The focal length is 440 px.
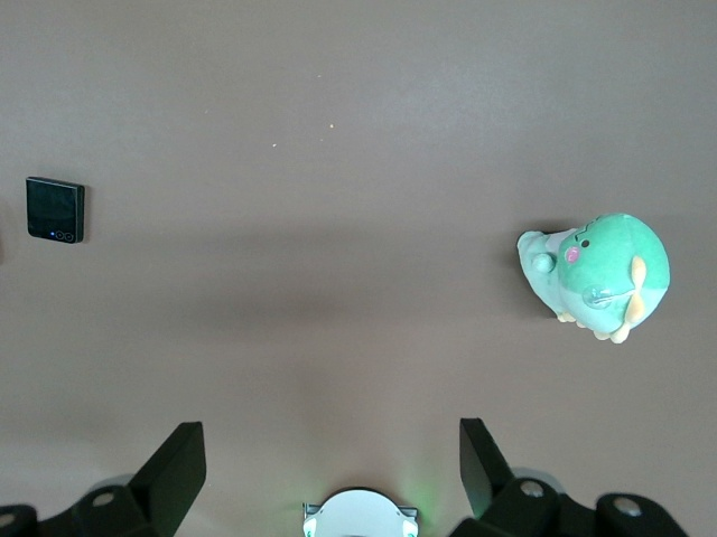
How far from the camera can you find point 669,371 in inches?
24.52

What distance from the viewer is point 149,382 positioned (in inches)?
26.61

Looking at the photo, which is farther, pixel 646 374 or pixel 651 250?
pixel 646 374

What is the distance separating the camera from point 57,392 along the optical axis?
0.690 m

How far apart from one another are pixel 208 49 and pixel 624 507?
617 millimetres

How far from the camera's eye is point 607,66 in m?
0.527

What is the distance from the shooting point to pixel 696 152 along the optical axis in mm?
546

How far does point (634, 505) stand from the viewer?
9.4 centimetres

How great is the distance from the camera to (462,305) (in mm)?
616

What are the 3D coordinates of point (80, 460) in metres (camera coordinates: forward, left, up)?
(0.722, 0.473, -0.320)

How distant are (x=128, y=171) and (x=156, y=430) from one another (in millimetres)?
410

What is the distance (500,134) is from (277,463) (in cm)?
60.0

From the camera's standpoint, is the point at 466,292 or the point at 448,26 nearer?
the point at 448,26

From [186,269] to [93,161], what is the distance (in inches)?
7.55

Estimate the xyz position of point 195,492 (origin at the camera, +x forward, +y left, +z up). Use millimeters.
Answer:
(141, 54, -73)

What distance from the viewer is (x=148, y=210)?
0.607m

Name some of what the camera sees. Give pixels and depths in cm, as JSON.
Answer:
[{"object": "phone", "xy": [56, 209], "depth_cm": 59.9}]

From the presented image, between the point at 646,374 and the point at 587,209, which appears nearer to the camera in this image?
the point at 587,209
